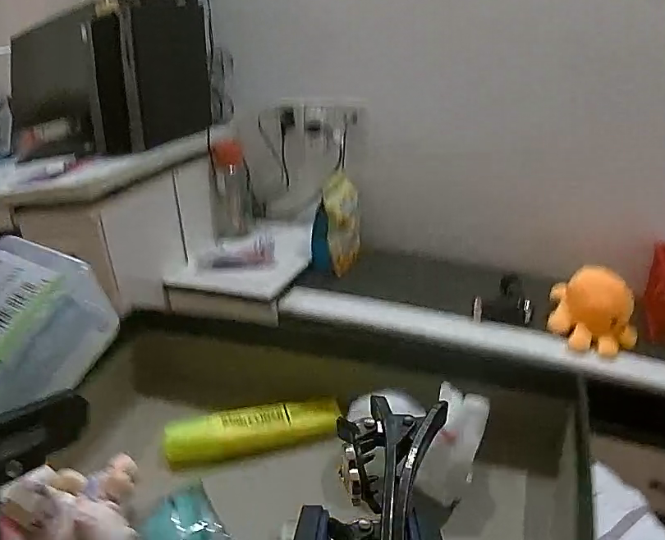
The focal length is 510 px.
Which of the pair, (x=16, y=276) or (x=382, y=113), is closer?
(x=16, y=276)

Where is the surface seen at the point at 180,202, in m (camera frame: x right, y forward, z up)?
(-0.363, 1.184, 0.175)

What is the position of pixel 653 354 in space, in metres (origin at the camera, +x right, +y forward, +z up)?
(0.643, 0.863, -0.135)

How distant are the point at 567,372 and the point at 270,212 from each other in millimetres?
1216

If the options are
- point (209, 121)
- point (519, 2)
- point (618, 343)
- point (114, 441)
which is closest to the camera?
point (114, 441)

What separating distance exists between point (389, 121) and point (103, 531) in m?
1.155

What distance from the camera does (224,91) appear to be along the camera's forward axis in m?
1.327

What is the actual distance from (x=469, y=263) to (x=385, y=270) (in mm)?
214

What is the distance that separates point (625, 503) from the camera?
0.701ft

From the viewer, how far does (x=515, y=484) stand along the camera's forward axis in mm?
232

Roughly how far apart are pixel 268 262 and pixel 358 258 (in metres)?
0.237

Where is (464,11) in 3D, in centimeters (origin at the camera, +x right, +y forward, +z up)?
(27.9, 102.4, 60.9)

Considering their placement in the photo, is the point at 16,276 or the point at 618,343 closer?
the point at 16,276

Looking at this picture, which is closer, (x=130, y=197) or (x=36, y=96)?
(x=130, y=197)

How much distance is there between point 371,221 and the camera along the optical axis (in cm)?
131.5

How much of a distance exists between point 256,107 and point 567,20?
79.9 cm

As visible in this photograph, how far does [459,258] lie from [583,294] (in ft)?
1.343

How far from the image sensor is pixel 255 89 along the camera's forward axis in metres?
1.296

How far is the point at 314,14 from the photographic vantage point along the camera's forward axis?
1.156 metres

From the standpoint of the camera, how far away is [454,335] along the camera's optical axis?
930mm

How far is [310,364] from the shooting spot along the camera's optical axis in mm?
283

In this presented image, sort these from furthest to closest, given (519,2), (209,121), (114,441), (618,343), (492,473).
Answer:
1. (209,121)
2. (519,2)
3. (618,343)
4. (114,441)
5. (492,473)

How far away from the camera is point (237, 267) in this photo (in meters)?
1.169
